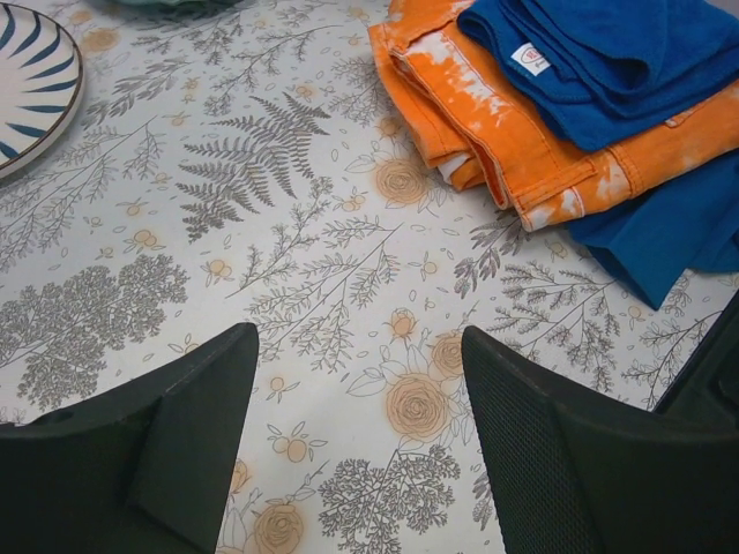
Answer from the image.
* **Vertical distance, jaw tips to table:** 6 inches
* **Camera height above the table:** 11 inches
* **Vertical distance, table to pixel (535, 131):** 2 inches
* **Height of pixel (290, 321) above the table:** 0 inches
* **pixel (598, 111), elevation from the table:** 3 inches
